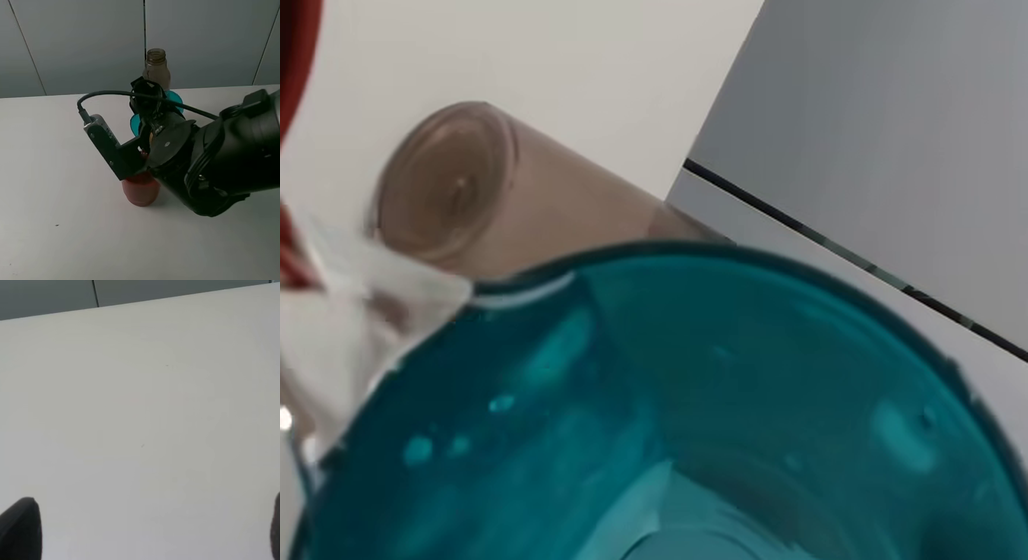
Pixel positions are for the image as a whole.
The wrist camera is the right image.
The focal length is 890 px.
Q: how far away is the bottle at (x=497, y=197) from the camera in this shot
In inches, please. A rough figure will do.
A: roughly 12 inches
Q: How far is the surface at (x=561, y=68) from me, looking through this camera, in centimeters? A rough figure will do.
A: roughly 32 centimeters
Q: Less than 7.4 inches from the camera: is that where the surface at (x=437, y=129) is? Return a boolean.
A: false
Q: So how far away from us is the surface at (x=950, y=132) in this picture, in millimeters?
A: roughly 534 millimeters
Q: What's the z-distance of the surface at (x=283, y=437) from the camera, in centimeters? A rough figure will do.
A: roughly 32 centimeters
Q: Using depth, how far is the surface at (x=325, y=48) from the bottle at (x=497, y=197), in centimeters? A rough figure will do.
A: roughly 8 centimeters
